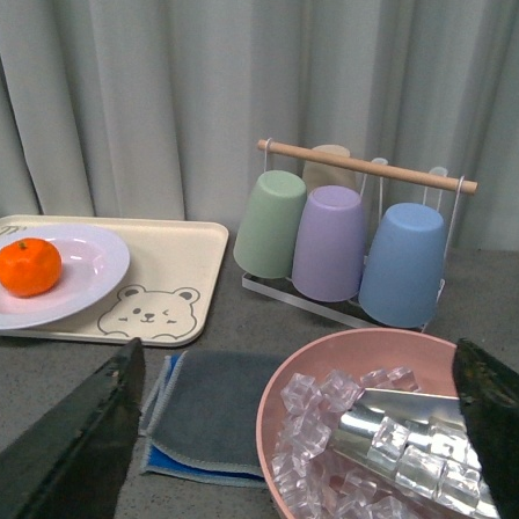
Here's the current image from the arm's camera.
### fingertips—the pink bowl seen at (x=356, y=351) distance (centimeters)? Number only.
30.1

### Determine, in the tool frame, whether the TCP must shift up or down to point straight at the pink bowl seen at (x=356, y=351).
down

